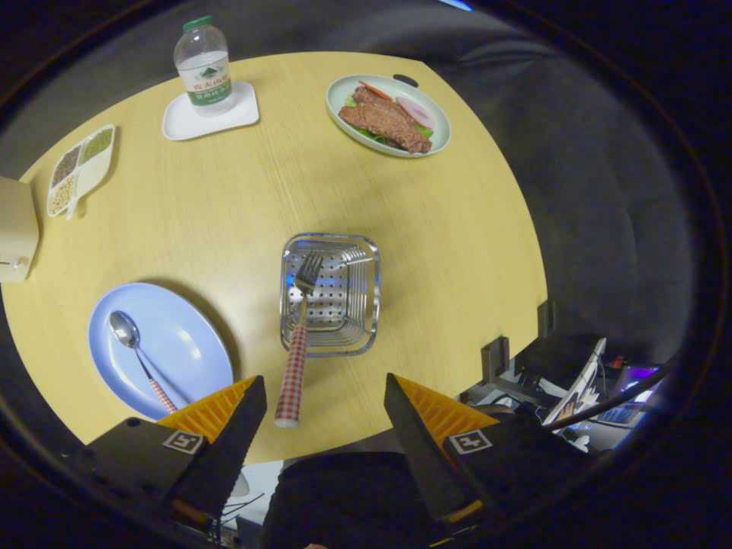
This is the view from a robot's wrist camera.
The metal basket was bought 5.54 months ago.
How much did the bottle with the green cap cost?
The photo doesn't show what the bottle cost, so I can't tell.
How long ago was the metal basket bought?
5.54 months ago
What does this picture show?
A wide-angle view of a light wooden table with dishes, utensils, a bottle and a metal basket, with two gripper fingers at the bottom edge.
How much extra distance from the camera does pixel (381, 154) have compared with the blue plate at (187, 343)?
Estimated 9.9 cm.
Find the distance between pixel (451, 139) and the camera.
36.3 cm, roughly.
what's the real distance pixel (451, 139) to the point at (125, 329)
Roughly 58.6 cm.
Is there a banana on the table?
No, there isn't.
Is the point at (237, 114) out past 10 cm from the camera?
Yes
